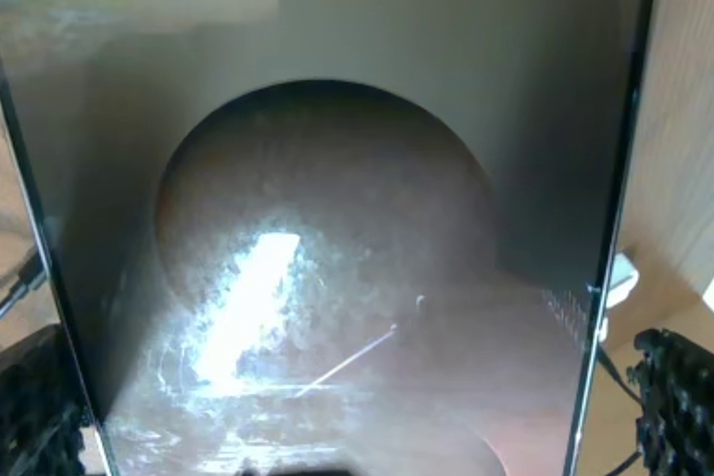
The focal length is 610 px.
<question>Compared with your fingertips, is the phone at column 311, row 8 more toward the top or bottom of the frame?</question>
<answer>top</answer>
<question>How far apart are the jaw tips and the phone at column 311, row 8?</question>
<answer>5.7 cm</answer>
